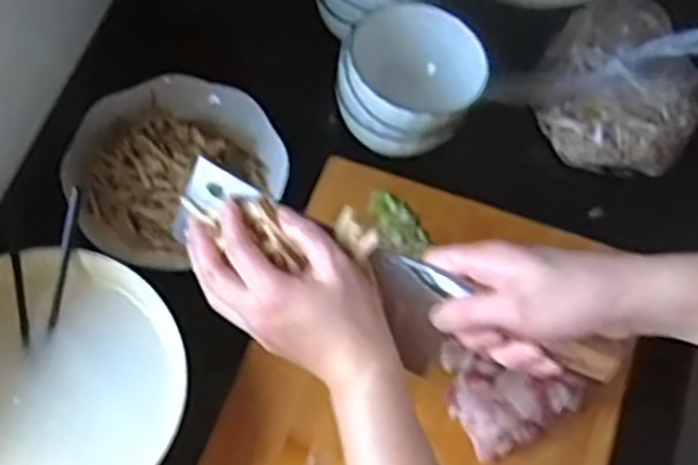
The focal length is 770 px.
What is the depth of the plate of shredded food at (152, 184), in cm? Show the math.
Edge pixels: (83, 233), (251, 97)
True span ≈ 18.5 cm
Apparent span = √((251 − 83)² + (233 − 97)²) = 216 px
Distance from the camera = focal length × true span ÷ apparent span = 770 × 18.5 ÷ 216 = 65.9 cm
